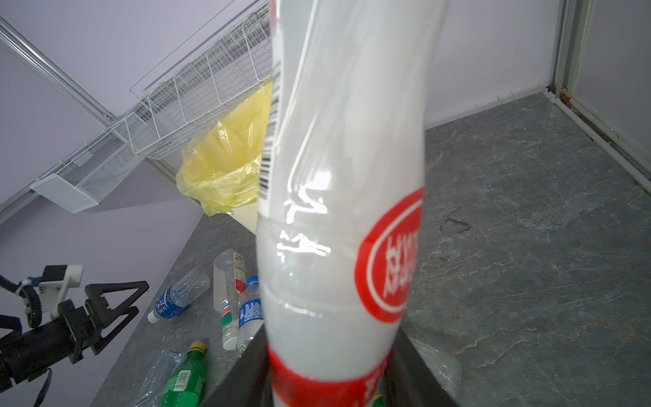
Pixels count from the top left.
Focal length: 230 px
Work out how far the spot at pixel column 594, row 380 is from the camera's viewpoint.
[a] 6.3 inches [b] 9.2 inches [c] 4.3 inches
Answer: b
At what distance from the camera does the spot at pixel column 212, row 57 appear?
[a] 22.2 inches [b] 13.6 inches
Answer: a
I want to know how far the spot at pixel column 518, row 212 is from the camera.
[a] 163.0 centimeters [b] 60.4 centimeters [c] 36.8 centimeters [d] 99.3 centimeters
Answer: c
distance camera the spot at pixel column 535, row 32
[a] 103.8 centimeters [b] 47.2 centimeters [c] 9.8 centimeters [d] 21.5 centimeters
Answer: b
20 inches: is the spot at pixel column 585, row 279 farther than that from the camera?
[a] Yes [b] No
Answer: b
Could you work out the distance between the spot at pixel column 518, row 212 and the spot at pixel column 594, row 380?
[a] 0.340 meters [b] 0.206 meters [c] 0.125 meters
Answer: b
